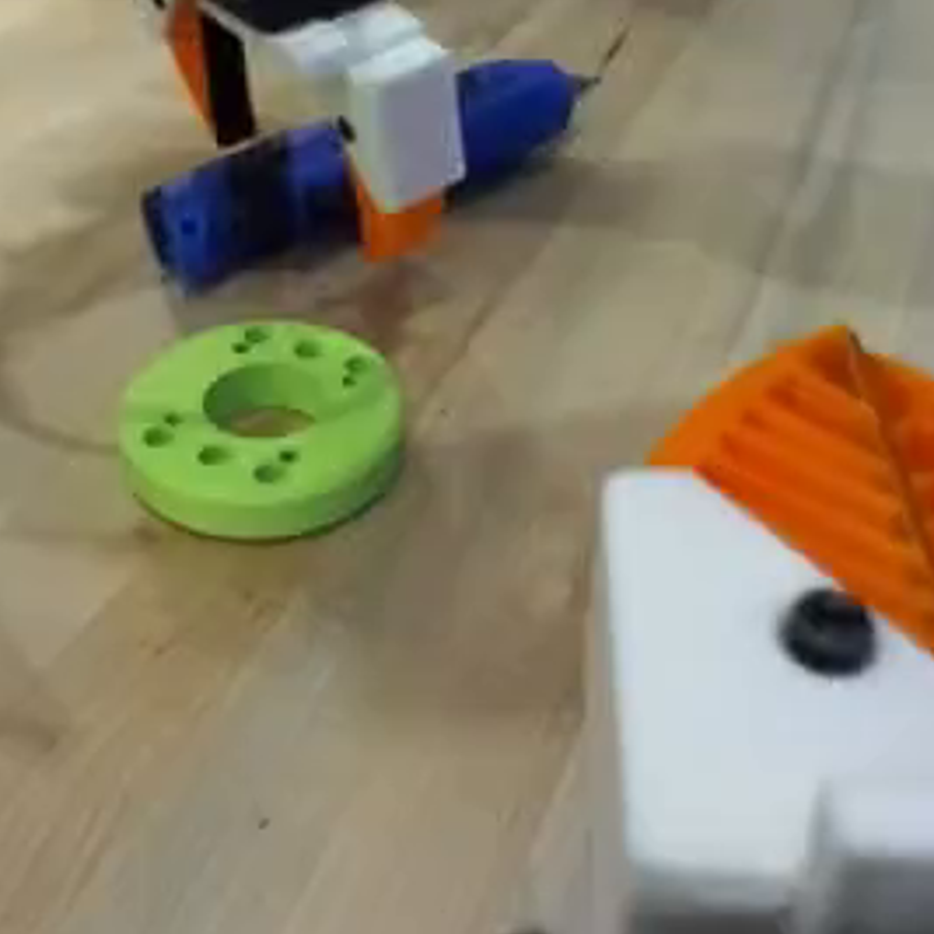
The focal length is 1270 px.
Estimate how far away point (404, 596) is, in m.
0.368
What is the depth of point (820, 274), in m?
0.521
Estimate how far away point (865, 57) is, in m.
0.703
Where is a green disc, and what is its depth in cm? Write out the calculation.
Location: (260, 428)
Opposite edges: (120, 432), (400, 432)
Apparent size = 400 − 120 = 280 px
True size ≈ 8.4 cm
Depth = focal length × true size ÷ apparent size = 1270 × 8.4 ÷ 280 = 38.1 cm
